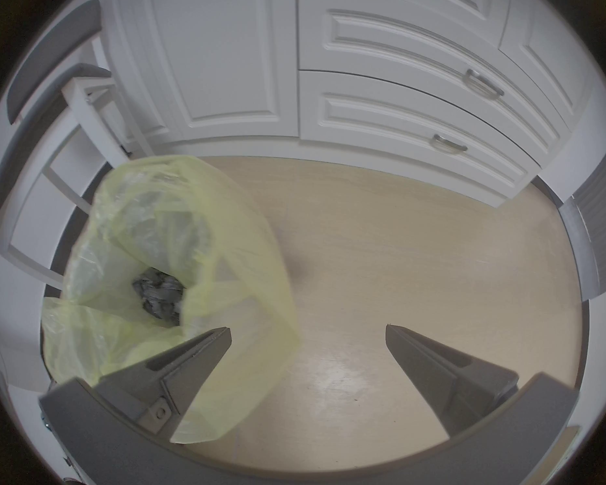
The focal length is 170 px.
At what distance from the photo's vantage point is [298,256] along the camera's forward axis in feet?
1.203

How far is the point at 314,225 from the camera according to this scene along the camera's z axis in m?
0.400

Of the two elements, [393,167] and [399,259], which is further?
[393,167]

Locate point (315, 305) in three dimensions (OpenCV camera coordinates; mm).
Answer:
(24, 124, 321)

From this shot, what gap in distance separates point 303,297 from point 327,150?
1.319ft

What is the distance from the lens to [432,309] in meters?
0.303

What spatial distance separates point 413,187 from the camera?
1.487 ft

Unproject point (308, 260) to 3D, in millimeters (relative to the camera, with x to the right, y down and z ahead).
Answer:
(11, 39, 363)

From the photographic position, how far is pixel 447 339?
269mm

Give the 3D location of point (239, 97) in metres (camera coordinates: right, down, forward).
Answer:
(-0.161, -0.365, 0.329)

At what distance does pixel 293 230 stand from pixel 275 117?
0.299 m

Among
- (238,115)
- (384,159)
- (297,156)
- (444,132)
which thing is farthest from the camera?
(297,156)

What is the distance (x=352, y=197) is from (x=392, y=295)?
0.869 feet

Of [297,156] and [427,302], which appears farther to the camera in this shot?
[297,156]

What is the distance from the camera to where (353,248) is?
1.221ft

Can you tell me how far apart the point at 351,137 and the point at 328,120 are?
0.240 ft

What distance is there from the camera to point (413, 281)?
13.14 inches

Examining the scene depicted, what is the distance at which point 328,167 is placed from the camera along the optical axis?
48.6 cm

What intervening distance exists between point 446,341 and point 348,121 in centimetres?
56.0

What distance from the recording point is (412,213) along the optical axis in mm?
413

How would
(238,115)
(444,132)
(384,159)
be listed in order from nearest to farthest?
(444,132) < (238,115) < (384,159)

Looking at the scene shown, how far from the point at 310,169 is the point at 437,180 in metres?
0.410

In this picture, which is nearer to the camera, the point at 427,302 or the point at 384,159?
the point at 427,302
